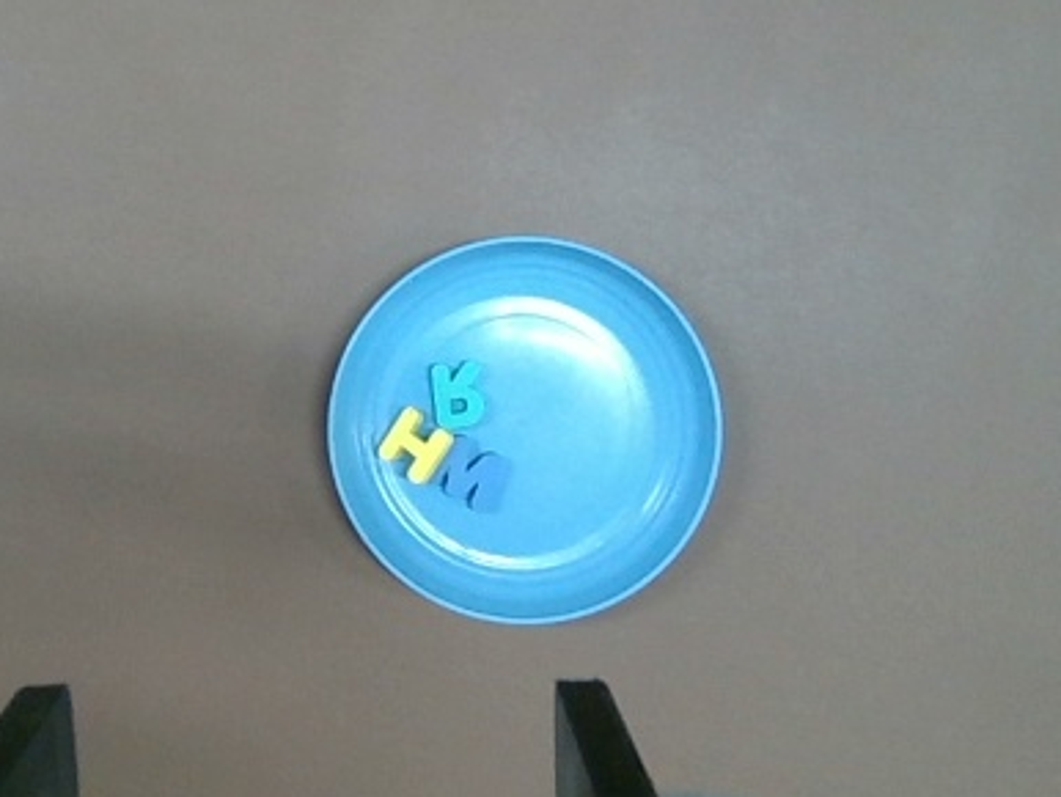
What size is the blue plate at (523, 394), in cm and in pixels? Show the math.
Actual size ≈ 19.6 cm
Opposite edges: (386, 292), (662, 567)
Apparent size = √((662 - 386)² + (567 - 292)²) = 390 px
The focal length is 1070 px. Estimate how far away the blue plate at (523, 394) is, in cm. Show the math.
Depth = focal length · actual size / apparent size = 1070 · 19.6 / 390 = 53.8 cm
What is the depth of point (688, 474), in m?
0.538
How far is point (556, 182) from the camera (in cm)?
55.2
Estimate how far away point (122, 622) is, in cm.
58.3
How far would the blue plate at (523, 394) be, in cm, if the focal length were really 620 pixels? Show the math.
Depth = focal length · actual size / apparent size = 620 · 19.6 / 390 = 31.2 cm
